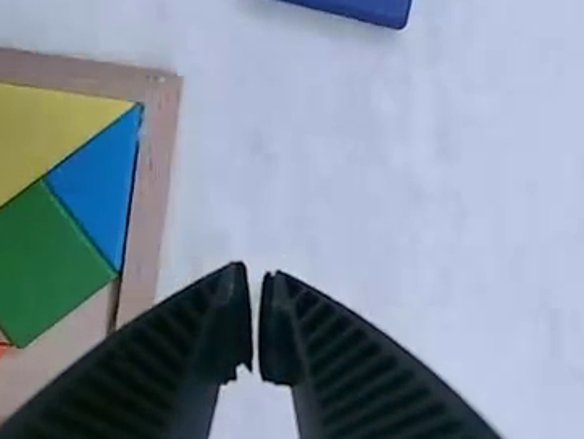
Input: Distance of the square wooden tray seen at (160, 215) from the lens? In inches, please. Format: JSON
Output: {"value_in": 8.7}
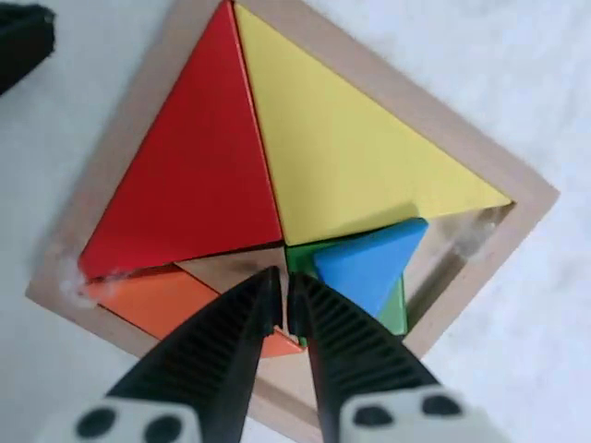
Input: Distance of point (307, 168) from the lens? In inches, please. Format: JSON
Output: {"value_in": 5.0}
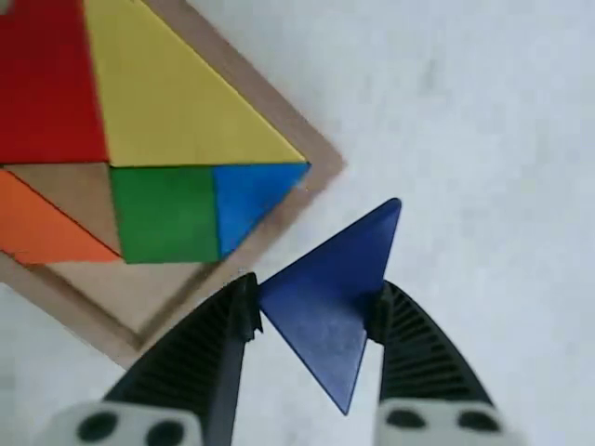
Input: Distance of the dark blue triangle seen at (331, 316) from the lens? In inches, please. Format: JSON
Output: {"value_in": 5.0}
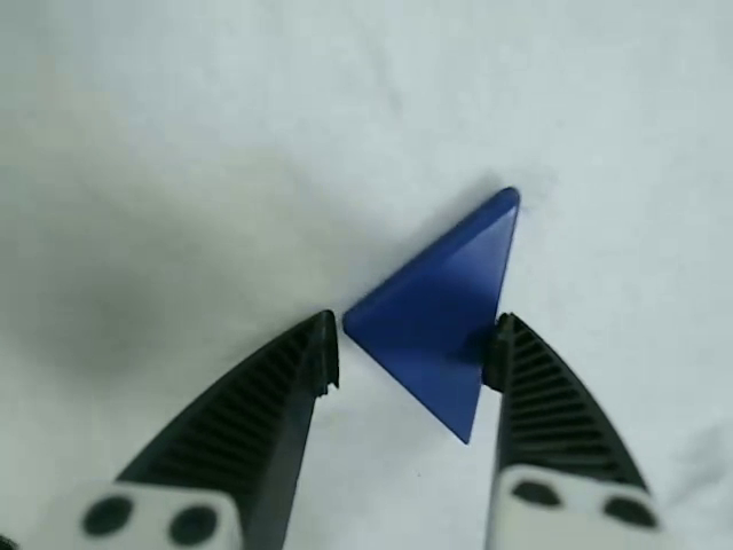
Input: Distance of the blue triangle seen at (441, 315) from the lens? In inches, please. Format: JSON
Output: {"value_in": 5.6}
